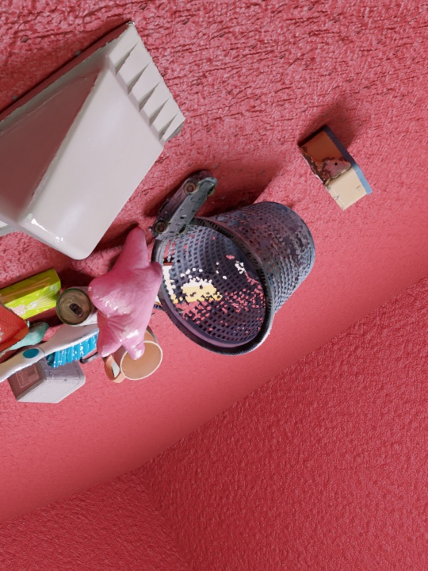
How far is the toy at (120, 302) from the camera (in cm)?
104.8
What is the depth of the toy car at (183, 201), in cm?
101.8
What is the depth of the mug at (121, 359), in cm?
144.8
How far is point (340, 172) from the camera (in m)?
1.095
